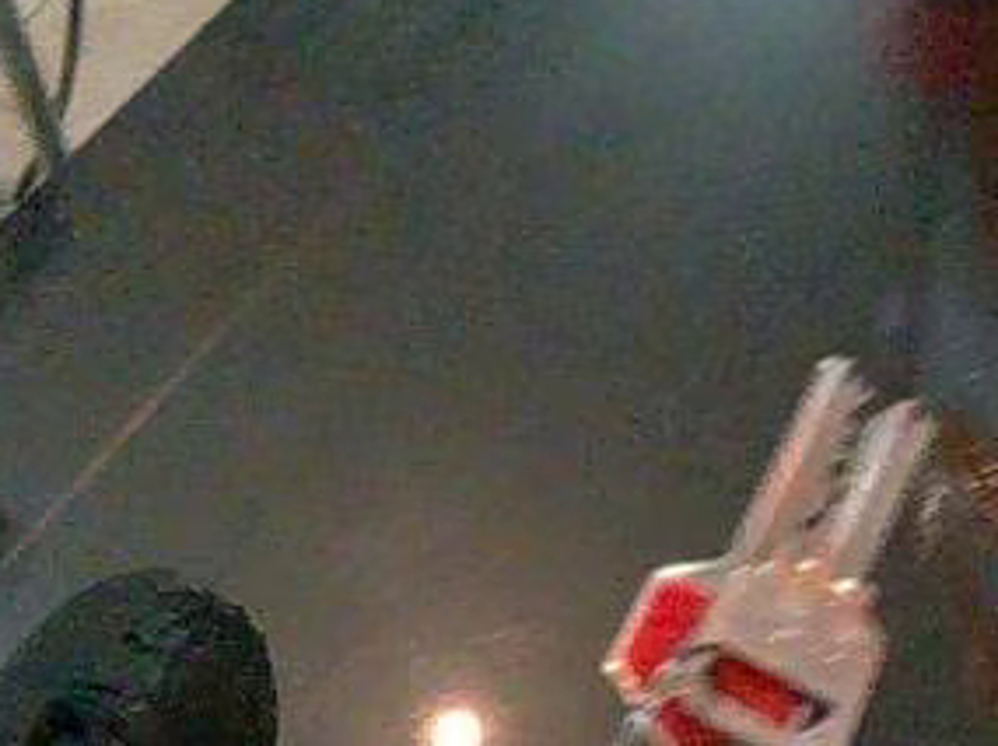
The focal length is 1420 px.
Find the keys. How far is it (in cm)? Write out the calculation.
Location: (747, 628)
Edge pixels: (705, 560), (884, 663)
Size in pixels = sqrt((884 - 705)^2 + (663 - 560)^2) = 207 px
Physical size ≈ 2.3 cm
Distance from the camera = focal length * physical size / size in pixels = 1420 * 2.3 / 207 = 15.8 cm
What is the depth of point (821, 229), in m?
0.20
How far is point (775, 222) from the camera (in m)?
0.21
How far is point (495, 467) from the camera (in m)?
0.20
